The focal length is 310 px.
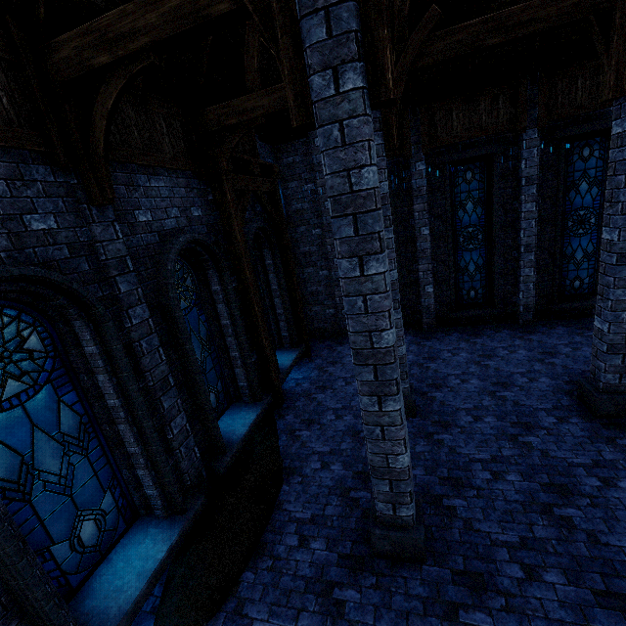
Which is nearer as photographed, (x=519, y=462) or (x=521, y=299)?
(x=519, y=462)

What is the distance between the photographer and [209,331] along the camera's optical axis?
7.01m

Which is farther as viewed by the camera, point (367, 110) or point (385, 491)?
point (385, 491)

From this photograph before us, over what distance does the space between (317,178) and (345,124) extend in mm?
8116

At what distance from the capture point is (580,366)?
7.69 m

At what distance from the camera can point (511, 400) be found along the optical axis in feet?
22.9

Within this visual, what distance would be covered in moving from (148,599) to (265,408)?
3.78m

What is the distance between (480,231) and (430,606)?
9.78 meters

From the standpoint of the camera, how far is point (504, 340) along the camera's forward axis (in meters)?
9.58

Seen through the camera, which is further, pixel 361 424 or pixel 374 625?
pixel 361 424

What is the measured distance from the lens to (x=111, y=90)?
358 cm

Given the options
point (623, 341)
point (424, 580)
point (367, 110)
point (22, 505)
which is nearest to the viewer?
point (367, 110)

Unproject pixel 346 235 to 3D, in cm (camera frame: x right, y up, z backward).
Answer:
(34, 78, -312)

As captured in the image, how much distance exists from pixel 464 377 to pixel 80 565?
8.20 m

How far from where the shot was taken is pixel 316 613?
389 centimetres

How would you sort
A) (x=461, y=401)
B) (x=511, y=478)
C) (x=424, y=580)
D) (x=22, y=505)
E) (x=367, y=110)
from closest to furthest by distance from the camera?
(x=367, y=110) → (x=22, y=505) → (x=424, y=580) → (x=511, y=478) → (x=461, y=401)

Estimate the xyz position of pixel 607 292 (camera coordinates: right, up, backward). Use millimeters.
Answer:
(5149, 350, -5465)

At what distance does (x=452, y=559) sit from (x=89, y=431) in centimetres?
520

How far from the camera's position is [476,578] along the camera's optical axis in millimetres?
3939

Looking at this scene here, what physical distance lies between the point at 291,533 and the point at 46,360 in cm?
428

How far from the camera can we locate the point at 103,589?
13.1ft

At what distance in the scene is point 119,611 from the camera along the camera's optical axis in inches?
148

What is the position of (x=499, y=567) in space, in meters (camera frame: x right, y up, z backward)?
(2.38, -3.26, -4.00)
